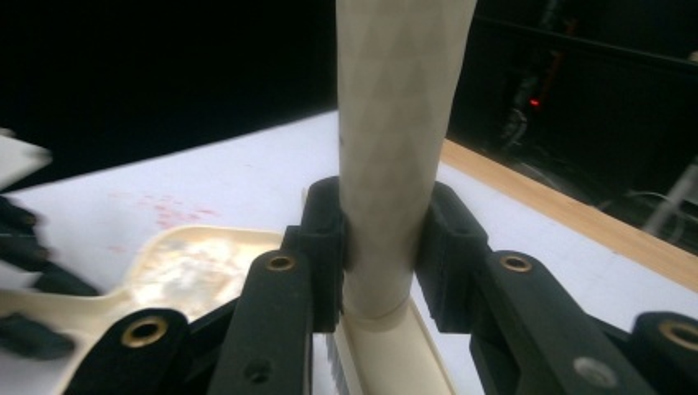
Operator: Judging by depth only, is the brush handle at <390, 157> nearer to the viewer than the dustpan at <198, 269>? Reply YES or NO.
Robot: YES.
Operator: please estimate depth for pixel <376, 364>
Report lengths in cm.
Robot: Approximately 10.2 cm.
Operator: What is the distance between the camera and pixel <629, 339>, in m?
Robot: Approximately 0.061 m.
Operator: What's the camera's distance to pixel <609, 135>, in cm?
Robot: Approximately 146.7 cm.
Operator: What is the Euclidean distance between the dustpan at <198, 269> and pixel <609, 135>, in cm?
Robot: Approximately 172.8 cm.
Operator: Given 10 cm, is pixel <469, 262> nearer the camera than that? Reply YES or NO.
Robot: YES.
